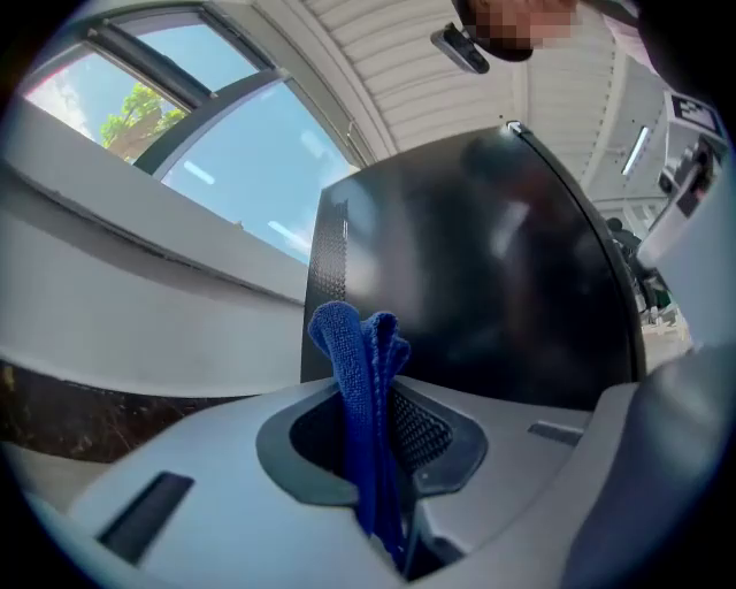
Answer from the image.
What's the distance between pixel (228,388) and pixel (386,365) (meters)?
0.293
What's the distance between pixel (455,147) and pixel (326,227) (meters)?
0.231
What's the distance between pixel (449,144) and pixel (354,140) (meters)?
2.008
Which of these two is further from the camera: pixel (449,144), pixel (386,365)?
pixel (449,144)
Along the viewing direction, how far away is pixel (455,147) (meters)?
0.191
